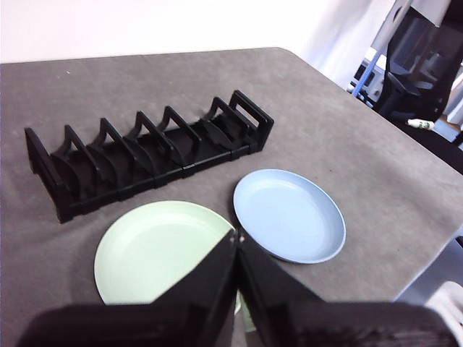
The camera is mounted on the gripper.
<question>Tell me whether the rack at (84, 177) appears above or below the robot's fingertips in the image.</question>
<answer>Above.</answer>
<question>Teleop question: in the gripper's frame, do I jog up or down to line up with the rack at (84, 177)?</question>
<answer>Down.</answer>
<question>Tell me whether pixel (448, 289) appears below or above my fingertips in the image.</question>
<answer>Below.</answer>
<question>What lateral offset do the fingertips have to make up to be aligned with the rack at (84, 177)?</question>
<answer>Left 22 cm.</answer>
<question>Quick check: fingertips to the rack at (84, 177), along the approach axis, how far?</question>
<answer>34 cm.</answer>
